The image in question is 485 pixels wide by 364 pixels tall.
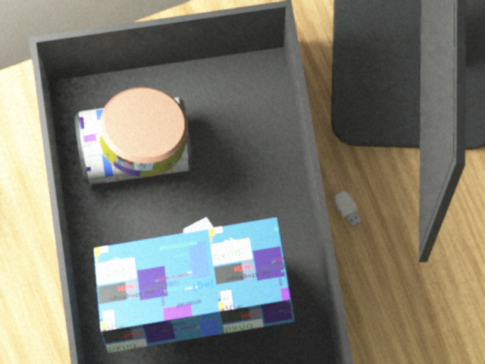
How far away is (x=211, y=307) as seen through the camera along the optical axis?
175.5 centimetres

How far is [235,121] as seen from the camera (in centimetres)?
195.6

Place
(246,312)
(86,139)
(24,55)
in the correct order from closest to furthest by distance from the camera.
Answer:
(246,312), (86,139), (24,55)

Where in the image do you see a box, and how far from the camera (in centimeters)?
(192,285), 177.3 centimeters

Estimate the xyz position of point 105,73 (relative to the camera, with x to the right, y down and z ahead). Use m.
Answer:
(-0.142, -0.113, 1.971)

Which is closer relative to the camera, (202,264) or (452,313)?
(202,264)

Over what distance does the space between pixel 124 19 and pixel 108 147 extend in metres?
0.668

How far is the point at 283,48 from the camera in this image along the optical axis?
6.488ft

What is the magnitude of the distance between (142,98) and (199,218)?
6.03 inches

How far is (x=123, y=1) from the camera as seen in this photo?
94.80 inches

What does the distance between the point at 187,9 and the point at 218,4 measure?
0.033m

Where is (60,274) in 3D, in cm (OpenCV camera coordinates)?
(-17.2, 8.8, 179.2)

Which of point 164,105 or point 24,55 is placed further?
point 24,55

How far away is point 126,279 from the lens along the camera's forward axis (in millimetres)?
1787

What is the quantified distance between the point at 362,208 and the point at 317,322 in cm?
12.8

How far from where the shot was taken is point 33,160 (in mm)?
1948

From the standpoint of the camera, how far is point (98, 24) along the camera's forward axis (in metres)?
2.450

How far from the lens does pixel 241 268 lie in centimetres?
177.8
